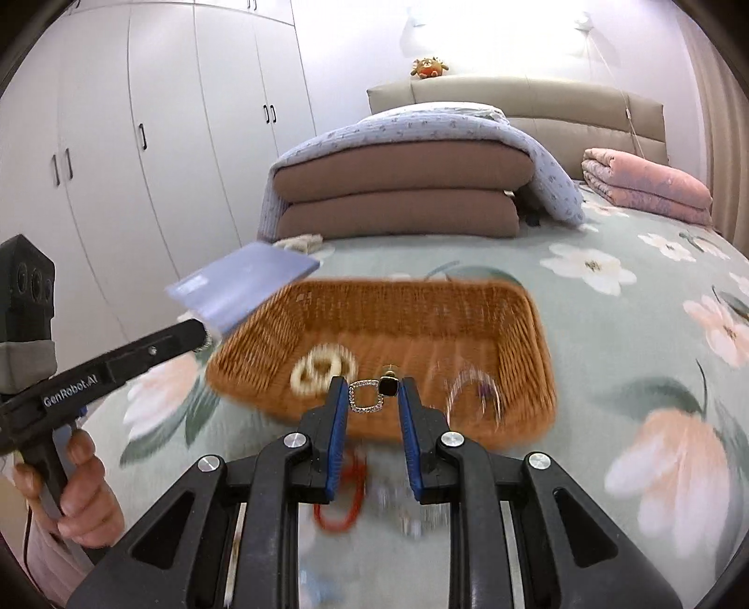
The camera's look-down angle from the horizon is 31°.
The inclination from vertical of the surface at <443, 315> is 23°.
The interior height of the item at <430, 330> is 5cm.
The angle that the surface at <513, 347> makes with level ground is 69°.
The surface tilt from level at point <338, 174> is 85°.
